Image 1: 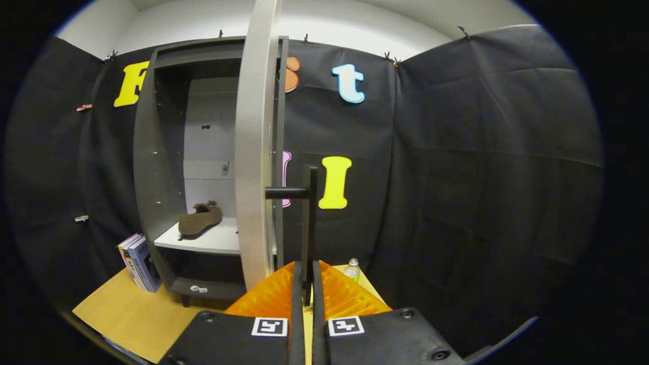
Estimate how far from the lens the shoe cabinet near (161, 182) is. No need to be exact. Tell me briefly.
Roughly 50 cm from the viewpoint.
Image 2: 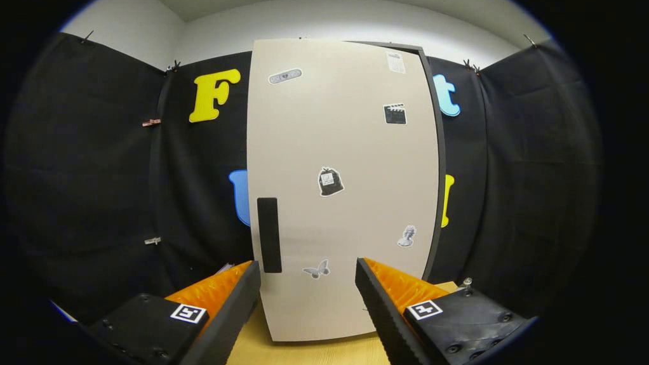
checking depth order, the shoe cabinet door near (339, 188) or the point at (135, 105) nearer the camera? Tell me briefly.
Should be the shoe cabinet door near (339, 188).
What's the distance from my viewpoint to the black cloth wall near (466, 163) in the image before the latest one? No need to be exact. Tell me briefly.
Estimated at 75 cm.
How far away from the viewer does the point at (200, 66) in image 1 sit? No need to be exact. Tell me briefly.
44 cm, roughly.
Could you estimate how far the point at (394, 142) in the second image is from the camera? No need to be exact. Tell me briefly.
Roughly 33 cm.
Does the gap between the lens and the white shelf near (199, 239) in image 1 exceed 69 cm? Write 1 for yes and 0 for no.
0
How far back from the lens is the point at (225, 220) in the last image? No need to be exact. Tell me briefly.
It's 87 cm away.
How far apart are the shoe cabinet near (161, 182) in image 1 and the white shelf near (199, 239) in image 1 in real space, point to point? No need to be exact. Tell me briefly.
24 cm or so.
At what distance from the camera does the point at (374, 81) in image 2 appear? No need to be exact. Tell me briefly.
Estimated at 32 cm.
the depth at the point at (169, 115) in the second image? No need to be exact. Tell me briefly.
Around 81 cm.
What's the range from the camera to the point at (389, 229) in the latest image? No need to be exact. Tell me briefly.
The camera is 34 cm from the point at (389, 229) in the latest image.
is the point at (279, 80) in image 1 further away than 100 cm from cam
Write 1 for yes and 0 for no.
0
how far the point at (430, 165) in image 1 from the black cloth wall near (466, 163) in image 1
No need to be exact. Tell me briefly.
It comes to 21 cm.
